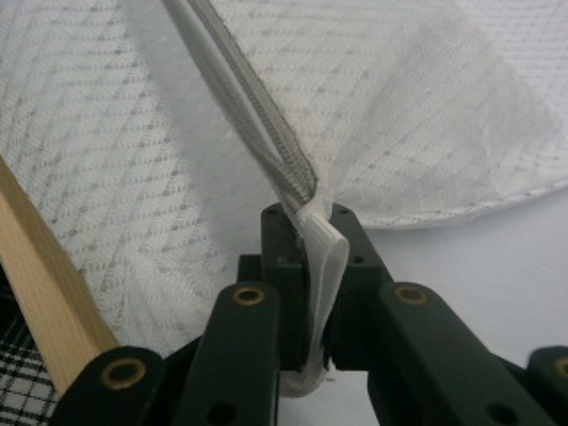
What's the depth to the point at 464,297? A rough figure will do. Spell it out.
one hundred forty-eight millimetres

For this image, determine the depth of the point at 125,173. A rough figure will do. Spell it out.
one hundred twenty-seven millimetres

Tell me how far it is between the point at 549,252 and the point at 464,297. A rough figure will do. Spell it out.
forty-two millimetres

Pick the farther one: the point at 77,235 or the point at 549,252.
the point at 549,252

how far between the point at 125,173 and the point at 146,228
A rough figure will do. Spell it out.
twenty-two millimetres

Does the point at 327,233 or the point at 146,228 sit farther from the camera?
the point at 146,228

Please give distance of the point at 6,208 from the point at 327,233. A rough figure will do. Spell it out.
one hundred twenty-nine millimetres

